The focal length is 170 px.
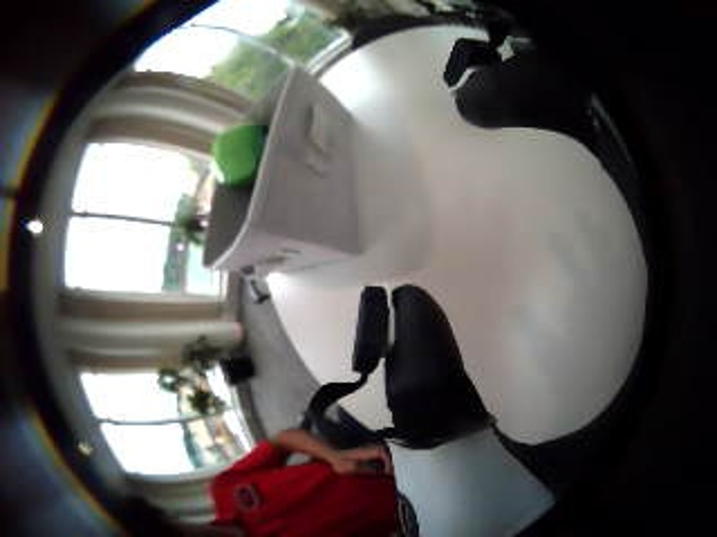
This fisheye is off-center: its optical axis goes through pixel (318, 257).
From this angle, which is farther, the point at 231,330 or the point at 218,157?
the point at 231,330

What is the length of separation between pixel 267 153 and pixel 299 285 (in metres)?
0.219

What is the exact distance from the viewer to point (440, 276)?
15.4 centimetres

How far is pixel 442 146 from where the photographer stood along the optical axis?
0.156 metres

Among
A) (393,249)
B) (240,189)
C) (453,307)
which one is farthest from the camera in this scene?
(240,189)

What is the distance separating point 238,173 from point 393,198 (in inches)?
9.81

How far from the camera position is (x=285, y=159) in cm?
14.7

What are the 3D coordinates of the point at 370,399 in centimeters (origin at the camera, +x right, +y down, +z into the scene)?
(7.0, 19.1, 18.3)

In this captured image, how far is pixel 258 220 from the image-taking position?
12.5 cm

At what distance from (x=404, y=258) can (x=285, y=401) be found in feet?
5.418

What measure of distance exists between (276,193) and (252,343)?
75.31 inches

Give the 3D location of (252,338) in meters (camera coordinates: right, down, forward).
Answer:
(-0.707, 0.871, 1.659)

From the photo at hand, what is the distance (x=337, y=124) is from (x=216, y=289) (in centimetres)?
237.2

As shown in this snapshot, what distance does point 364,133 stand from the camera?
240 mm

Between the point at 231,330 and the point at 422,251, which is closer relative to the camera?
the point at 422,251

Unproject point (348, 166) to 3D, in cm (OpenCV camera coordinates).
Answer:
(4.4, -13.4, 23.5)

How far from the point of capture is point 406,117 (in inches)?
7.47

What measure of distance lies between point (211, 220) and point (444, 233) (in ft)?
1.166

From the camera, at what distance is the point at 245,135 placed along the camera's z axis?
23.8 centimetres

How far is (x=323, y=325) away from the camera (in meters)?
0.251

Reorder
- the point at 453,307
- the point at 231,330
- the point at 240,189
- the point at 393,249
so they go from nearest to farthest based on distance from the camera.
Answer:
the point at 453,307, the point at 393,249, the point at 240,189, the point at 231,330

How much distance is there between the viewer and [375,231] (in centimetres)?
21.2
